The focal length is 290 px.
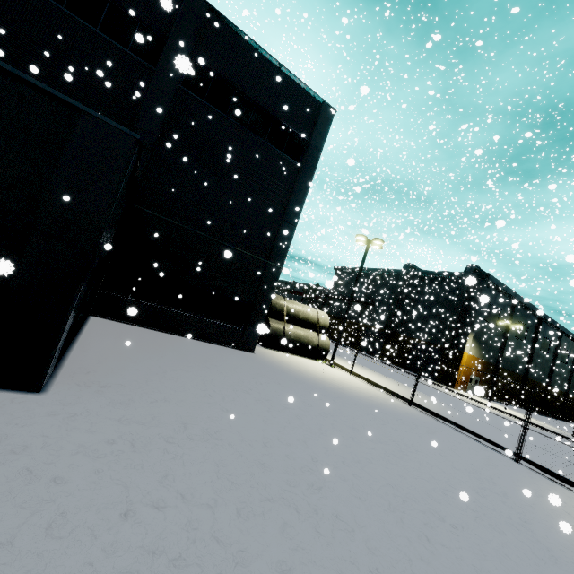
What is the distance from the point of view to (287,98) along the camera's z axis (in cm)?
1583

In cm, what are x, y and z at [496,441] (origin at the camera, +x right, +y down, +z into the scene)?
(979, 724, 1342)

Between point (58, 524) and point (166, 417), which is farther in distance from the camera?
point (166, 417)

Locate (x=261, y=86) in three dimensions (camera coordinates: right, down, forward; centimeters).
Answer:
(-134, -1051, 1505)

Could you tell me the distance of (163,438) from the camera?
16.5ft

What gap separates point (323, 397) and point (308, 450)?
521cm

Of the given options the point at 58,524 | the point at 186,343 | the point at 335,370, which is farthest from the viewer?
the point at 335,370

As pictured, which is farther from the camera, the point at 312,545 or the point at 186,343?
the point at 186,343

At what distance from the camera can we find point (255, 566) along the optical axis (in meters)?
3.17

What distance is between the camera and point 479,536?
5.28 meters

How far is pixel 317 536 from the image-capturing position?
393cm

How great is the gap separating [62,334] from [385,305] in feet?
165

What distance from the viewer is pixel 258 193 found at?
15516 millimetres

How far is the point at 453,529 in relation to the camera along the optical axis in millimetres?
5223

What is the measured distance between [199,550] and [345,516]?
249cm

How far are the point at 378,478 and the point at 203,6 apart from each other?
63.2 ft

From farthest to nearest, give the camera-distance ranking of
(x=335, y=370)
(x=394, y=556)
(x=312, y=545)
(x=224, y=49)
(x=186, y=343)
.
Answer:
(x=335, y=370) > (x=224, y=49) > (x=186, y=343) > (x=394, y=556) > (x=312, y=545)

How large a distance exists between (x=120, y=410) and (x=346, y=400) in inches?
365

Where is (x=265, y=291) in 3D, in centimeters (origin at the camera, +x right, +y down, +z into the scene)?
(-122, 27, 1599)

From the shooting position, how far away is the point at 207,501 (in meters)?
3.89

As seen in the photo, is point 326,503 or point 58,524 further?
point 326,503

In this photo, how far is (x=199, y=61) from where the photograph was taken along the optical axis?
7.21 meters

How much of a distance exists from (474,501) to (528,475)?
580 centimetres
